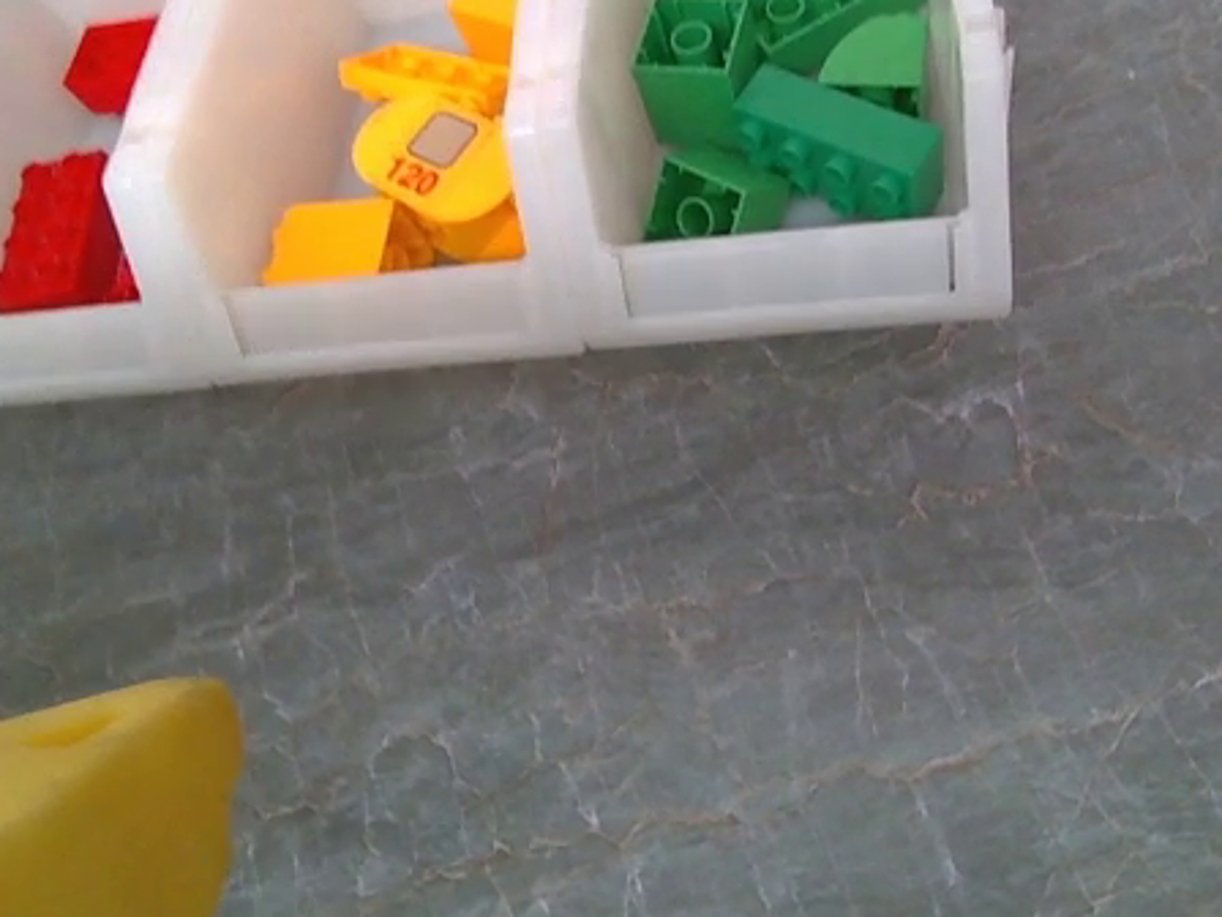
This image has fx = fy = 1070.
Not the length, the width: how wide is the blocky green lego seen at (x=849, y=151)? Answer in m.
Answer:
0.031 meters.
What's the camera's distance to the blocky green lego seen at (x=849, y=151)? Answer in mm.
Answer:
316 millimeters.
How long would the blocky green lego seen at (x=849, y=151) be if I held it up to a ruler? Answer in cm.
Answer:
6.6 centimeters.
